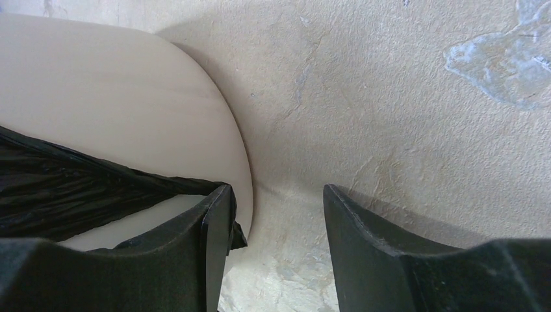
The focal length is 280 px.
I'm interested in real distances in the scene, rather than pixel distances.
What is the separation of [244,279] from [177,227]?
6.63 inches

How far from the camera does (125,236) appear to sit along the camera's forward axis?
112 millimetres

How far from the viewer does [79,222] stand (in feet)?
0.341

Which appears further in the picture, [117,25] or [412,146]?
[117,25]

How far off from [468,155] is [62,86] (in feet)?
0.522

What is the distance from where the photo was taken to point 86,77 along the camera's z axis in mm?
116

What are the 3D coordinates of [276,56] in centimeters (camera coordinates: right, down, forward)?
(-0.2, -5.5, 15.0)

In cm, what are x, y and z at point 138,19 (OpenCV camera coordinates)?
(-11.4, -11.4, 22.4)

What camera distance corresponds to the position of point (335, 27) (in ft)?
0.409

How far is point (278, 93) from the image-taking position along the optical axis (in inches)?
6.16

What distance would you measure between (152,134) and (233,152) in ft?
0.176

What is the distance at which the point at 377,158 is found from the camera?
0.428 ft

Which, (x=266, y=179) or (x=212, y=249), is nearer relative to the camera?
(x=212, y=249)

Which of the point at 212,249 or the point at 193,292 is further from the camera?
the point at 212,249

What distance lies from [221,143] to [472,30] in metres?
0.126

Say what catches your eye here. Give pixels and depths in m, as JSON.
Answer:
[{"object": "cream bin wall", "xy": [130, 97], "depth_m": 0.126}]

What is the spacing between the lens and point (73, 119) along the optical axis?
4.24 inches

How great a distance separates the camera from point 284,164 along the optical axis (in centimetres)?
16.9
